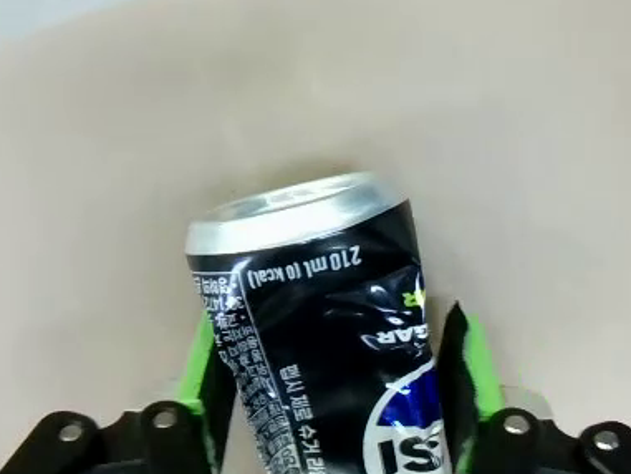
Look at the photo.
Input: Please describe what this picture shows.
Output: The picture shows a robotic gripper with black and green fingers positioned around a crumpled black drink can, held upside down against a plain beige surface.
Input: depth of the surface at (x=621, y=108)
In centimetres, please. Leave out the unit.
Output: 14.9
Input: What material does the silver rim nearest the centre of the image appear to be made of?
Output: The silver rim appears to be made of metal, probably aluminium.
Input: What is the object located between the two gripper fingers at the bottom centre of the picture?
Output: It is a dented black beverage can.
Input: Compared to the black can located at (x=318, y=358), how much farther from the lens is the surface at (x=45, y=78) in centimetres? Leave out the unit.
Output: 3.1
